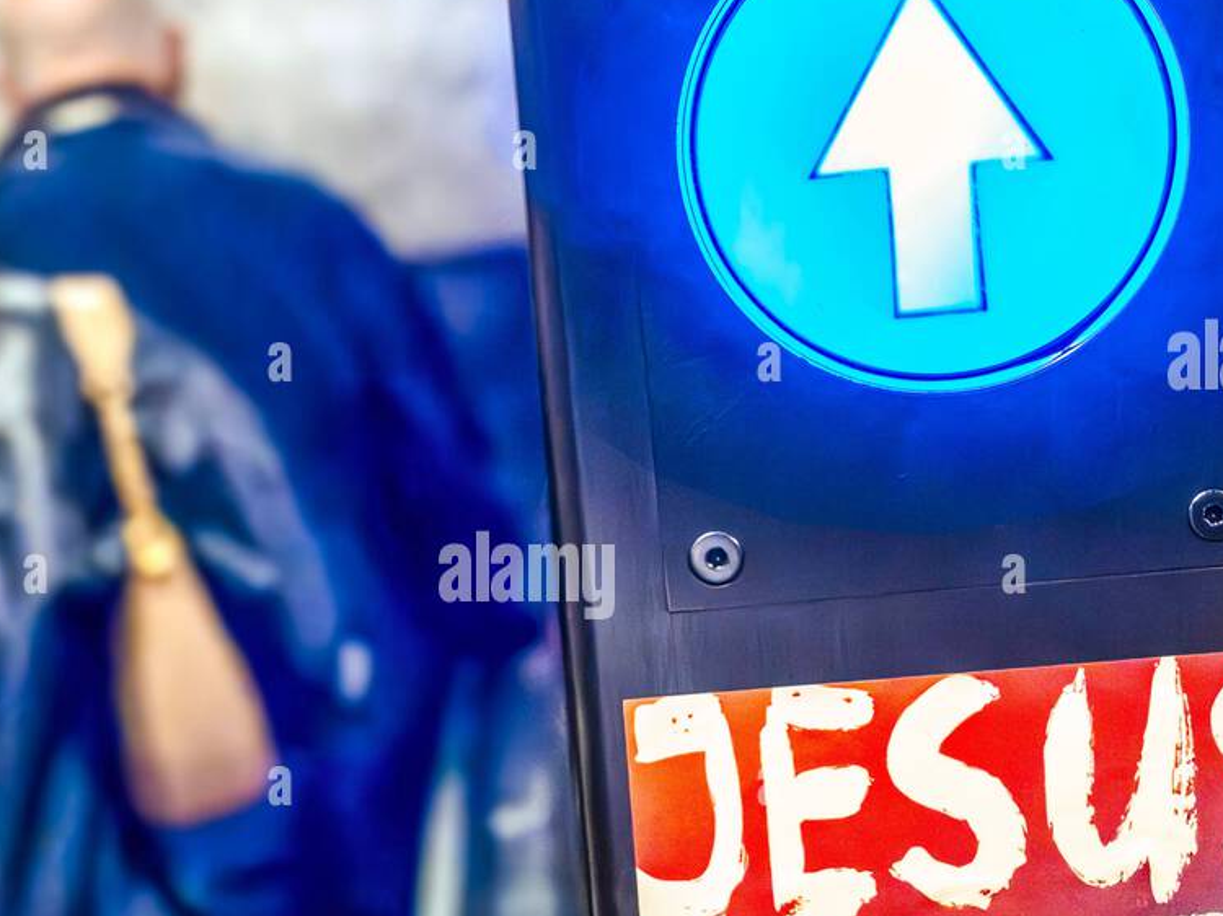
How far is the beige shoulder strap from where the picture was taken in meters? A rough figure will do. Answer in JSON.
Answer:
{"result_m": 1.8}
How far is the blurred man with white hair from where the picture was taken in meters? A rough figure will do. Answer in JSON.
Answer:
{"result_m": 1.8}
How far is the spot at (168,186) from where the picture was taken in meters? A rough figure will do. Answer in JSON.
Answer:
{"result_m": 1.8}
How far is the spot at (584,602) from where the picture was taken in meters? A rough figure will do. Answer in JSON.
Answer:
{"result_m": 1.3}
